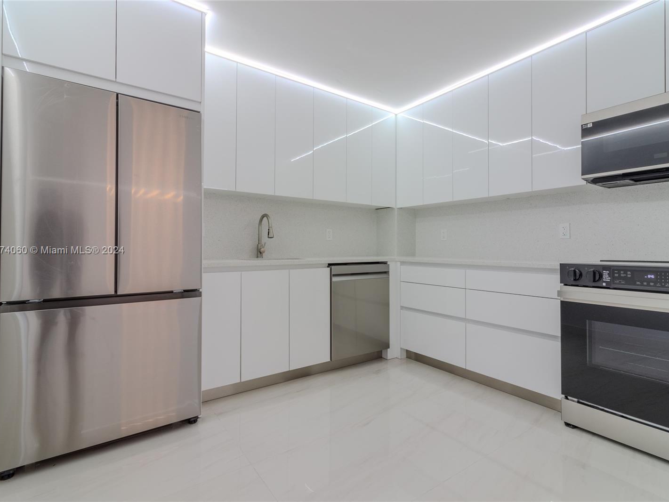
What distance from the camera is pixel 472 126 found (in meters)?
2.87

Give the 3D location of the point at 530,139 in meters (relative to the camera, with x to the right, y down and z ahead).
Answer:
(1.43, -0.81, 2.46)

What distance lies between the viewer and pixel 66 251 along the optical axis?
1.69m

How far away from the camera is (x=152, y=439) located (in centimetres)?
190

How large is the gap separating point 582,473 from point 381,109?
325 centimetres

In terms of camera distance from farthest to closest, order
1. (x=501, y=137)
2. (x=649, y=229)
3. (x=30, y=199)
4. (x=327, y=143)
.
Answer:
(x=327, y=143)
(x=501, y=137)
(x=649, y=229)
(x=30, y=199)

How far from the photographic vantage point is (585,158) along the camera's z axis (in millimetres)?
1975

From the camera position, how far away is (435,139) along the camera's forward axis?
319cm

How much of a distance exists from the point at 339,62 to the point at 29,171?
2061 mm

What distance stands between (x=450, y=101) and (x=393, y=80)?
0.56m

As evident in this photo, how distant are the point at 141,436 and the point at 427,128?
127 inches

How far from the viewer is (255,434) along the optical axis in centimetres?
192

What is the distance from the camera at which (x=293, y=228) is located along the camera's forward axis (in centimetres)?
327

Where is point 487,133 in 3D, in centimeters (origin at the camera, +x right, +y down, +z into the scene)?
(125, -96, 275)

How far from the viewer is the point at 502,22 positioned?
211 centimetres

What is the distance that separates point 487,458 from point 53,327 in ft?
6.99

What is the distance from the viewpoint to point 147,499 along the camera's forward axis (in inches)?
55.9

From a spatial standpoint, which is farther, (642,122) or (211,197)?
(211,197)

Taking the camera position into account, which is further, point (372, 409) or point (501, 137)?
point (501, 137)

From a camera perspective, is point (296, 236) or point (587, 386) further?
point (296, 236)

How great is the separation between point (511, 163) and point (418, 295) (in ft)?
4.24

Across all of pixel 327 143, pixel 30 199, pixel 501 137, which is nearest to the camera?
pixel 30 199

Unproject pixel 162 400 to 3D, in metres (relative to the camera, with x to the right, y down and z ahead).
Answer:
(-0.94, 0.82, 1.93)
